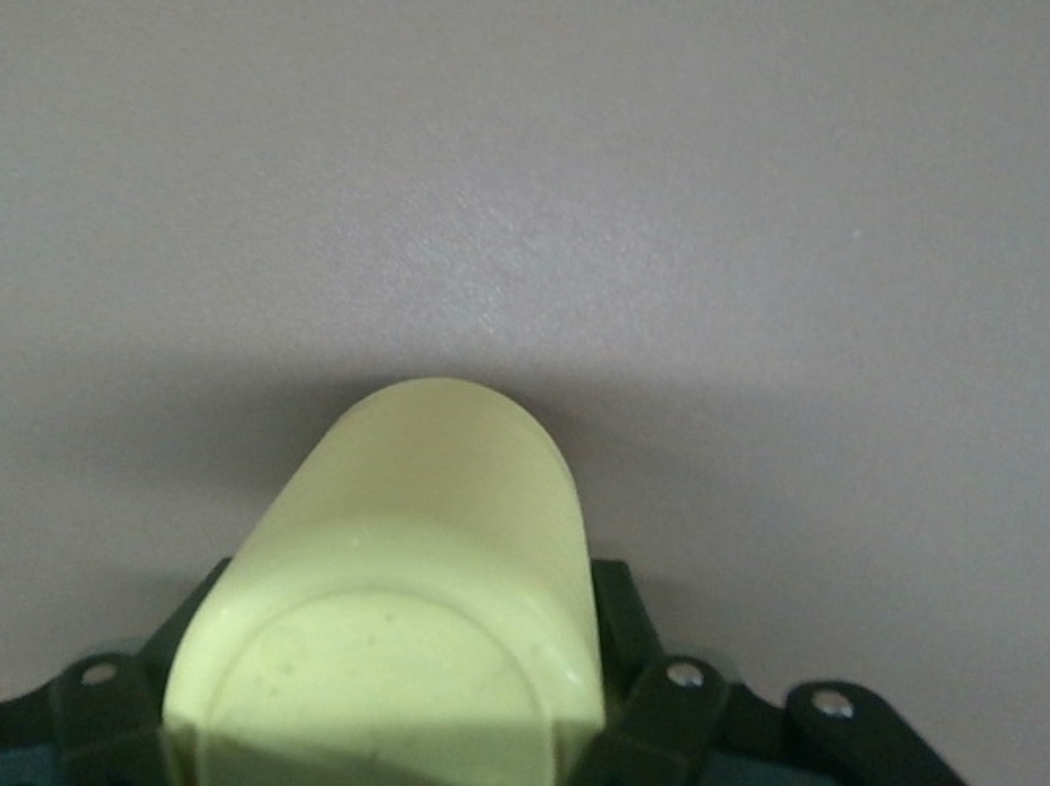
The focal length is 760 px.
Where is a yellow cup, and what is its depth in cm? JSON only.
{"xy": [398, 629], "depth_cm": 10.3}
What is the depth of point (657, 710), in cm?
10.3
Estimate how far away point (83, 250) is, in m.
0.185
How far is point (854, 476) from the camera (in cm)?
17.8
